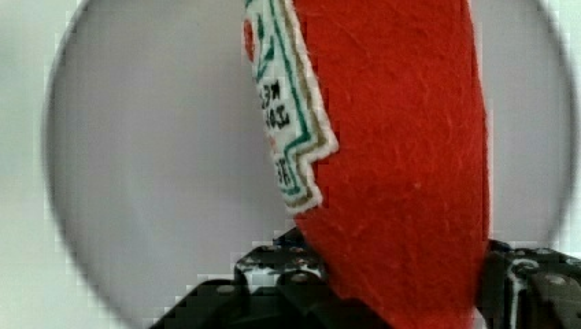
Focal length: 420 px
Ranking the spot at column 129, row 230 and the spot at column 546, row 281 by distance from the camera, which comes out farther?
The spot at column 129, row 230
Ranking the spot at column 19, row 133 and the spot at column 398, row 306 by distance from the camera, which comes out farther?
The spot at column 19, row 133
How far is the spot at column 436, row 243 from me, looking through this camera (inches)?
Roughly 4.8 in
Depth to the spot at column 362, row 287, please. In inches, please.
Roughly 5.0 in
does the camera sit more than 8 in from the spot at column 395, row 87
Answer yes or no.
No
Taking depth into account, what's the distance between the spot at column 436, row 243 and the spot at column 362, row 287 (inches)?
Roughly 1.0 in
